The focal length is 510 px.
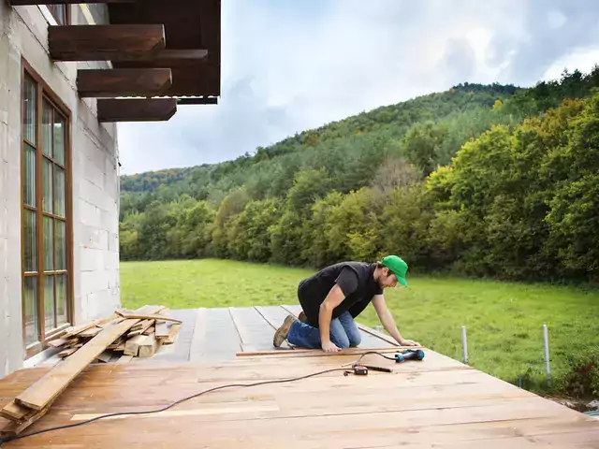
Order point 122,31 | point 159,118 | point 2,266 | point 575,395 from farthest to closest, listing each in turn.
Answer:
point 575,395
point 159,118
point 122,31
point 2,266

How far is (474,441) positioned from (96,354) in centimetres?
251

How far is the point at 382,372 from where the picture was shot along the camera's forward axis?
3.35m

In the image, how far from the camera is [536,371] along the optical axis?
13.1 meters

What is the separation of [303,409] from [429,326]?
17439 millimetres

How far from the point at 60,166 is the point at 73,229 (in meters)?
0.65

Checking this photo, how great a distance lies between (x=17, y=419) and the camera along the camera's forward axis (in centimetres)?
225

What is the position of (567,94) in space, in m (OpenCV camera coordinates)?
(12.38, -6.03, 23.61)

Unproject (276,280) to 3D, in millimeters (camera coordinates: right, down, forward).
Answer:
(-1286, 3124, 28688)

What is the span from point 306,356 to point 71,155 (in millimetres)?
2949

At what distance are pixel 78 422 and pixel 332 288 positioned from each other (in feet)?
6.26

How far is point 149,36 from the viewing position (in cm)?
409

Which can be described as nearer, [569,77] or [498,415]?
[498,415]

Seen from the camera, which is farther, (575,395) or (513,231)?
(513,231)

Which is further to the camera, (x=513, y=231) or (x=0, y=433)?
(x=513, y=231)

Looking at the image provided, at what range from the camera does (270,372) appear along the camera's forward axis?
11.1 ft

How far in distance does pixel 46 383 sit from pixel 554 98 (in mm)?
26567

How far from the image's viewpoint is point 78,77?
16.9ft

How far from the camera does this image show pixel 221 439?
2.16 metres

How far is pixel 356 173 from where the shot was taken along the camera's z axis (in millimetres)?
31672

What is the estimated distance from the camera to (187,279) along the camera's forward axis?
3081 cm

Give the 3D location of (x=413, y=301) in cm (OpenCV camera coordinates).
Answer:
(470, 319, 2112)

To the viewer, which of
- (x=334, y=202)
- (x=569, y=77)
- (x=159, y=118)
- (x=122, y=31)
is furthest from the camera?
(x=334, y=202)
